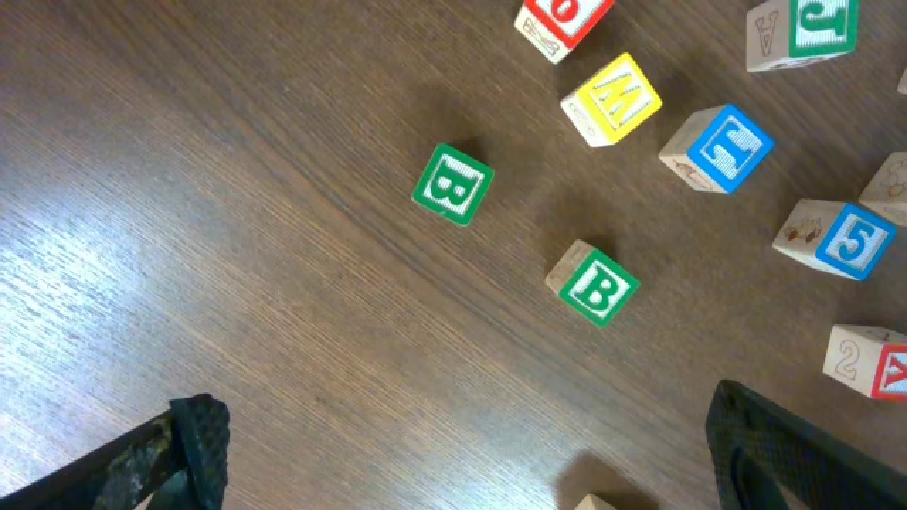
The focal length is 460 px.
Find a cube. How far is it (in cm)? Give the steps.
Position in the image: (615, 99)
Edges: (592, 77), (631, 129)
Size in the image = √((631 - 592)² + (129 - 77)²) = 65 px
Real size ≈ 3.0 cm
Depth = focal length × real size / size in the image = 460 × 3.0 / 65 = 21.2 cm
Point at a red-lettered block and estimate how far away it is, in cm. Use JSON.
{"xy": [549, 23], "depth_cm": 20.3}
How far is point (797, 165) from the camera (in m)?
0.24
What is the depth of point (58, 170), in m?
0.24
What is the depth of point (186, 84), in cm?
23.4
